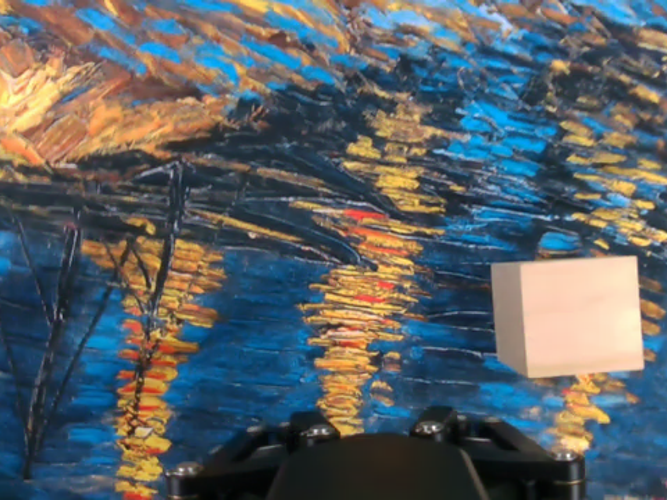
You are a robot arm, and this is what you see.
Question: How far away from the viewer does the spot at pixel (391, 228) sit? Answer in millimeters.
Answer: 376mm

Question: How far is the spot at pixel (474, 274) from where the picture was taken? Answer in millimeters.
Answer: 376mm

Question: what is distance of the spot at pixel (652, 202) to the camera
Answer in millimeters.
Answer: 374mm

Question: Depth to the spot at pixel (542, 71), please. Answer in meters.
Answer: 0.377m

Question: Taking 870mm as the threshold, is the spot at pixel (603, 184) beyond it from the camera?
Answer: no

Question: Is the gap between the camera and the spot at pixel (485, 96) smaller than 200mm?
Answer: no

